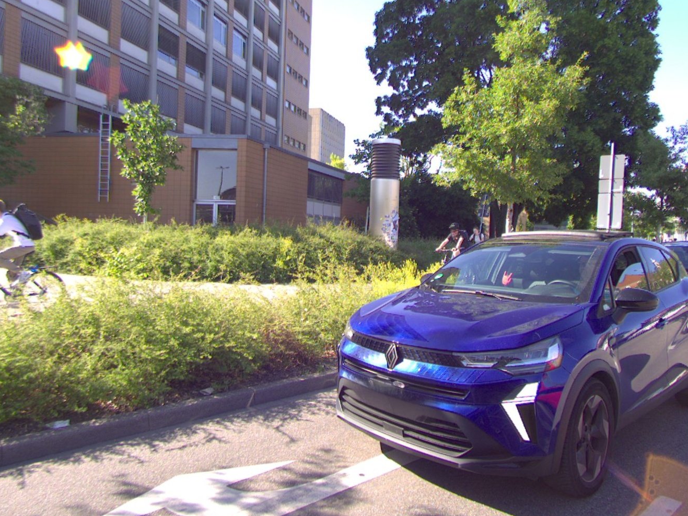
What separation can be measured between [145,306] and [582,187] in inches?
1092

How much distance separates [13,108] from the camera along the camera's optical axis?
64.8ft

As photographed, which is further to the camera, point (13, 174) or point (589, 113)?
point (589, 113)

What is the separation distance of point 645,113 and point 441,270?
28627 mm

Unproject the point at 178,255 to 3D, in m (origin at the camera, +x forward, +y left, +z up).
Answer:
(13.48, 4.38, 0.07)

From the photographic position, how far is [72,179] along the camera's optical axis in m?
22.7

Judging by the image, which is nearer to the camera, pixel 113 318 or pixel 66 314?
pixel 66 314

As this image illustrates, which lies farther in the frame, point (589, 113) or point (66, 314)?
point (589, 113)

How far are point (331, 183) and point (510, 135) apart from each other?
22.1m

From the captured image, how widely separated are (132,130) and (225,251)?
208 inches

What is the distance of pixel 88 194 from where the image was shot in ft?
74.0

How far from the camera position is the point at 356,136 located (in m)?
21.3

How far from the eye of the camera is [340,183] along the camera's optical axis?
3222 centimetres

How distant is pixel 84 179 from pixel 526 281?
22141 millimetres

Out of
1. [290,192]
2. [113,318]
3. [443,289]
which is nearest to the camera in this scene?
[443,289]

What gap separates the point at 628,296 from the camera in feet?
12.2

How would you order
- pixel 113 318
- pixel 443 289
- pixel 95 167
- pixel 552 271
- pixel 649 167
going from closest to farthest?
1. pixel 443 289
2. pixel 113 318
3. pixel 552 271
4. pixel 649 167
5. pixel 95 167

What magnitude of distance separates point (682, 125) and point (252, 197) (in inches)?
630

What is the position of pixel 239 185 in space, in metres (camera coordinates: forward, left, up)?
(21.18, 4.33, 2.89)

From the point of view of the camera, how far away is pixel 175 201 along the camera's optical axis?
2176 centimetres

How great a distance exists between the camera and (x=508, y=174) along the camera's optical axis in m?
9.57

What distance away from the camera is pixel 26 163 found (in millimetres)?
23033

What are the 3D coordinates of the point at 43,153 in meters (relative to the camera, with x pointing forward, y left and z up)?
(22.87, 13.73, 4.60)
